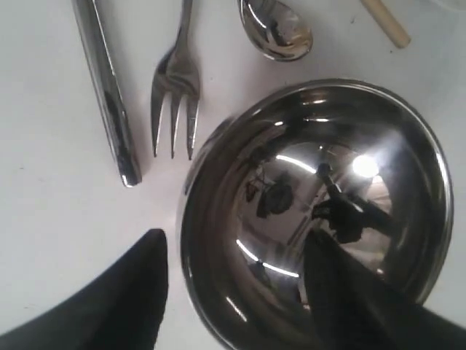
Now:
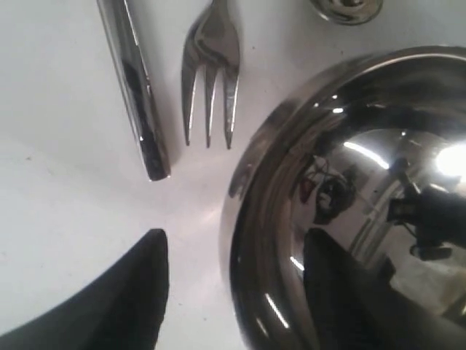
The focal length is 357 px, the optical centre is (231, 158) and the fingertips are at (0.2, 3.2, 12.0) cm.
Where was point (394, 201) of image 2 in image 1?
[322, 200]
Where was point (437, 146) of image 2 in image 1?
[350, 155]
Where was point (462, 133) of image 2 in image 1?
[367, 145]
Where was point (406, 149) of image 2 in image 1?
[327, 158]
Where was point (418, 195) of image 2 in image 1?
[340, 193]
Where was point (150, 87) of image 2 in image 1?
[125, 112]
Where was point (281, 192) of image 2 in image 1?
[230, 190]
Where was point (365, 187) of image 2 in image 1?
[300, 189]
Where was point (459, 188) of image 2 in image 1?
[372, 187]
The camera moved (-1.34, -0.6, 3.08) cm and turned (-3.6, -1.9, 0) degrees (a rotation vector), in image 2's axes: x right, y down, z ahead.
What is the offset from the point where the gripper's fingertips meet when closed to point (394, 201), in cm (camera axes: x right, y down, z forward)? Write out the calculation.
Same point in image 1: (322, 200)
Lens distortion: small
With the camera's turn undone = (322, 200) rotated by (3.6, 1.9, 0) degrees = (334, 178)
Disparity in x = 334 - 394 = -60 px
Pixels from centre = 334 - 231 = 103 px
Depth = (focal length · move right - pixels from centre · move ahead) / disparity = (357 · (-1.34) - 103 · 3.08) / (-60) = (-478.38 - 317.24) / (-60) = -795.62 / (-60) = 13.3 cm
Right of the camera = (x - centre x) · depth / focal length = (394 - 231) · 13.3 / 357 = 6.1 cm
Down from the camera = (y - centre y) · depth / focal length = (201 - 158) · 13.3 / 357 = 1.6 cm
Offset = (right, down, depth) - fingertips = (6.1, 1.6, 13.3) - (0.2, 3.2, 12.0) = (5.9, -1.6, 1.3) cm
Would the fingertips close on that exact spot? no
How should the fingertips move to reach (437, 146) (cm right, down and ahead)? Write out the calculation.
Same point in image 1: (350, 155)
Lens distortion: small
With the camera's turn undone = (350, 155) rotated by (3.6, 1.9, 0) degrees = (364, 132)
Disparity in x = 364 - 437 = -73 px
Pixels from centre = 364 - 231 = 133 px
Depth = (focal length · move right - pixels from centre · move ahead) / disparity = (357 · (-1.34) - 133 · 3.08) / (-73) = (-478.38 - 409.64) / (-73) = -888.02 / (-73) = 12.2 cm
Right of the camera = (x - centre x) · depth / focal length = (437 - 231) · 12.2 / 357 = 7.0 cm
Down from the camera = (y - centre y) · depth / focal length = (146 - 158) · 12.2 / 357 = -0.4 cm
Offset = (right, down, depth) - fingertips = (7.0, -0.4, 12.2) - (0.2, 3.2, 12.0) = (6.8, -3.6, 0.2) cm
Would the fingertips close on that exact spot? no
